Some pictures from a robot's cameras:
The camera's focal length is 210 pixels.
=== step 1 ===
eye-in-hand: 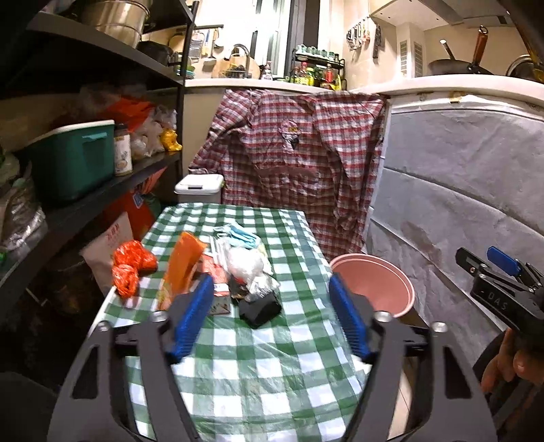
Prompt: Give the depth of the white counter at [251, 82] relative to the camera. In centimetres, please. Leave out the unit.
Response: 85.5

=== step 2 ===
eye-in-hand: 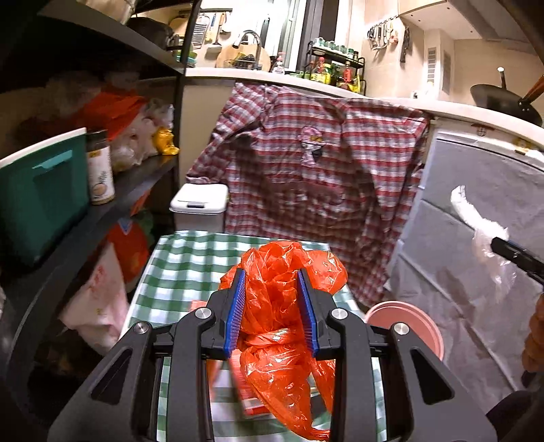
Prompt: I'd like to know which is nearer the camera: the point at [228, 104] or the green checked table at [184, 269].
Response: green checked table at [184, 269]

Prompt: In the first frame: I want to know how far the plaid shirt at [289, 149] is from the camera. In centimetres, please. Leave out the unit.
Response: 91.0

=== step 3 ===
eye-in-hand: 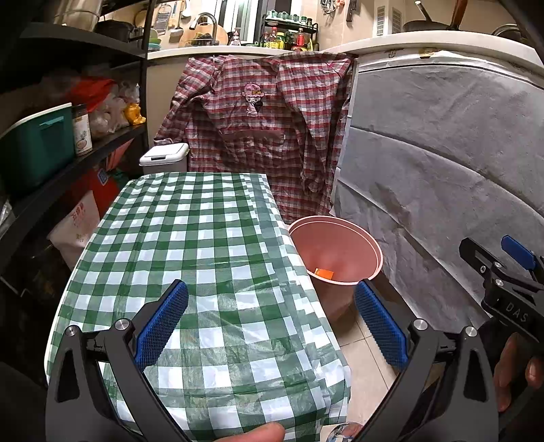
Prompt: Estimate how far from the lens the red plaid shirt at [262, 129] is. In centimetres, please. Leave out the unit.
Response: 83.8

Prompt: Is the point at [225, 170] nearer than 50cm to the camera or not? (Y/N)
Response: N.

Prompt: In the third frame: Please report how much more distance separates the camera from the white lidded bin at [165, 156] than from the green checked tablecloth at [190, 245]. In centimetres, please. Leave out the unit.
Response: 34.9

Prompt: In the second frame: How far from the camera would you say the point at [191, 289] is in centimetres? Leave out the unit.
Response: 39.8

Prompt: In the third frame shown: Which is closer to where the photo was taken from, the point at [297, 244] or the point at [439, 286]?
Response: point at [439, 286]

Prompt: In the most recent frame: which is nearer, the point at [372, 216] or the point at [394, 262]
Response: point at [394, 262]

